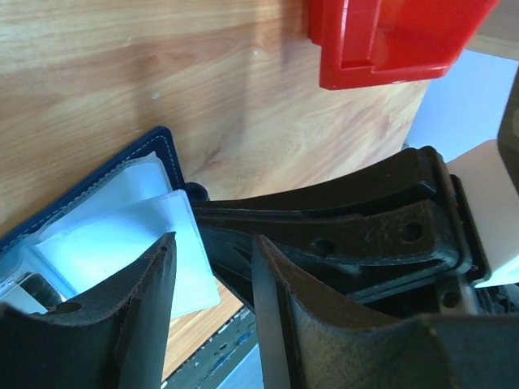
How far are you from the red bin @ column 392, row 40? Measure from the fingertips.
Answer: Roughly 16.7 cm.
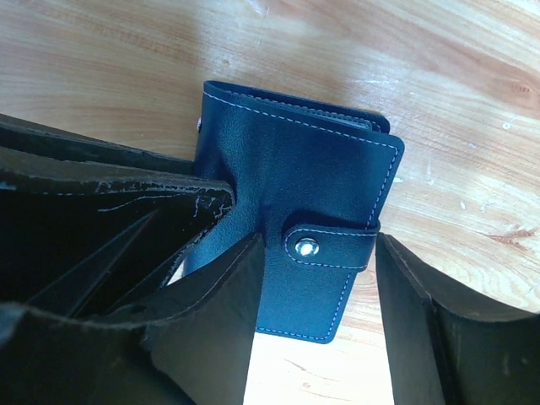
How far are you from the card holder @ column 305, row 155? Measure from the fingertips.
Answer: Roughly 3.7 cm.
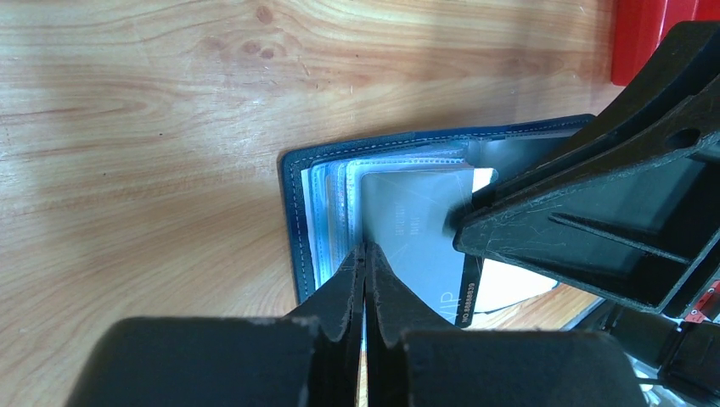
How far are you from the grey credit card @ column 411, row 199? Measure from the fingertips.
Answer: Roughly 2.8 cm.
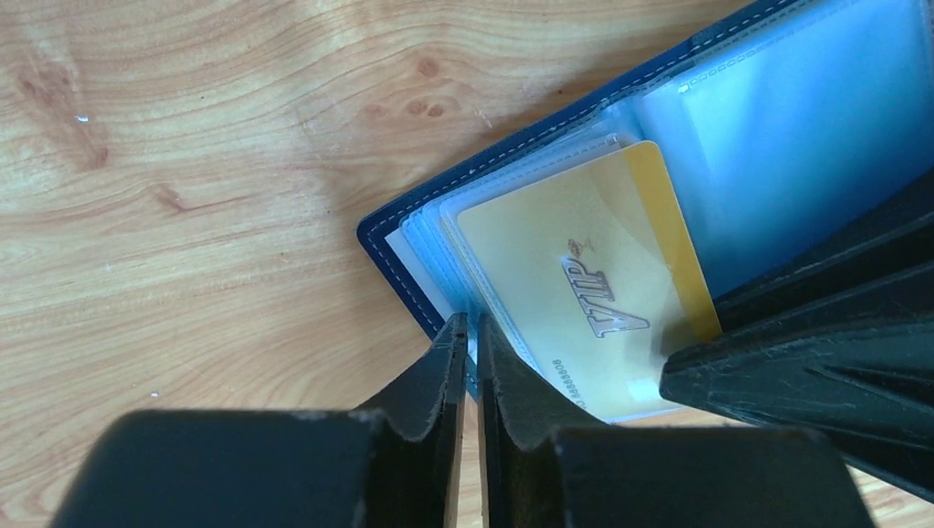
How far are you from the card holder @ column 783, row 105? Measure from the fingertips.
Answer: Roughly 10.3 cm.
